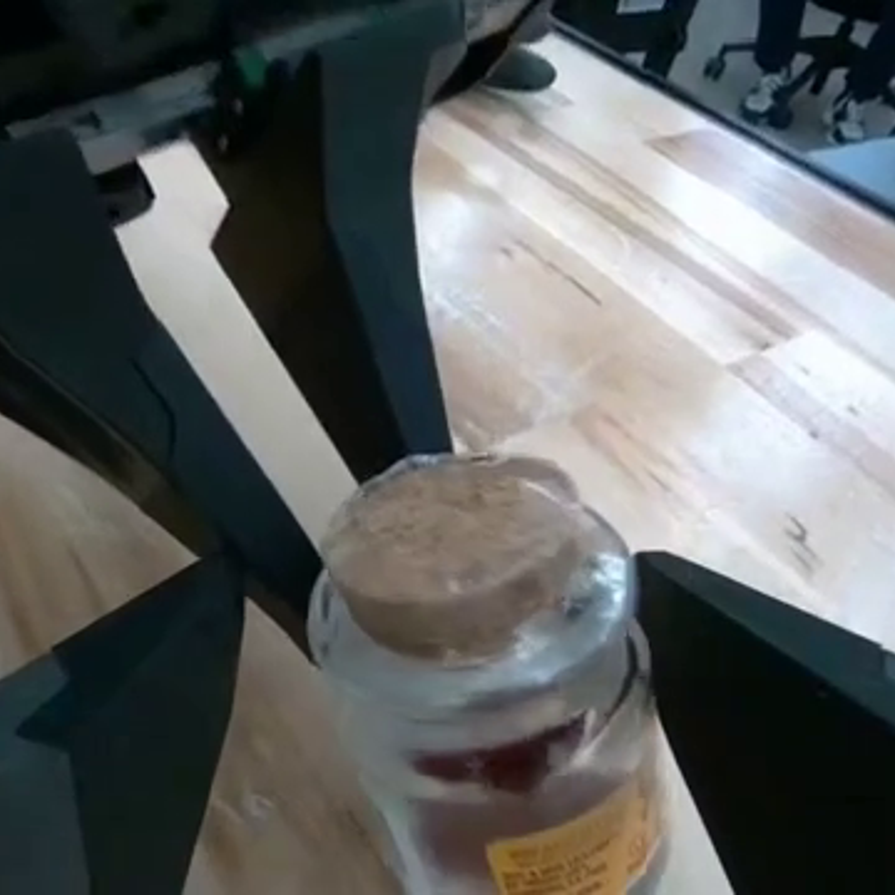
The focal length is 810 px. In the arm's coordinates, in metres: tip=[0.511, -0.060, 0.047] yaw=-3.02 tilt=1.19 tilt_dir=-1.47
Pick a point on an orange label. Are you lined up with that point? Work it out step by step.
Orange label: pixel (585, 856)
Going straight down, the gripper lands at: (418, 757)
Error right in the image ≈ 0.017 m
Error up in the image ≈ -0.029 m
Image right, in the arm's axes = (cos(yaw), sin(yaw)) = (cos(-3.02), sin(-3.02)) = (-0.993, -0.121)
Image up, in the arm's axes = (-sin(yaw), cos(yaw)) = (0.121, -0.993)
Move = error right × image right + error up × image up = 0.017 × (-0.993, -0.121) + (-0.029) × (0.121, -0.993) = (-0.020, 0.027) m
Goal = tip + move = (0.511, -0.060) + (-0.020, 0.027) = (0.491, -0.033) m
Length of the move = √((-0.020)² + 0.027²) = 0.034 m
Lined up (within 0.02 m)? 0.034 ≥ 0.02, so no
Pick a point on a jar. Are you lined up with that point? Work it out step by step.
Jar: pixel (481, 650)
Going straight down, the gripper lands at: (418, 757)
Error right in the image ≈ 0.001 m
Error up in the image ≈ -0.019 m, ignoring height (the point only appears above the landing spot because of the viewpoint)
Image right, in the arm's axes = (cos(yaw), sin(yaw)) = (cos(-3.02), sin(-3.02)) = (-0.993, -0.121)
Image up, in the arm's axes = (-sin(yaw), cos(yaw)) = (0.121, -0.993)
Move = error right × image right + error up × image up = 0.001 × (-0.993, -0.121) + (-0.019) × (0.121, -0.993) = (-0.003, 0.019) m
Goal = tip + move = (0.511, -0.060) + (-0.003, 0.019) = (0.508, -0.041) m
Length of the move = √((-0.003)² + 0.019²) = 0.019 m
Lined up (within 0.02 m)? 0.019 < 0.02, so yes
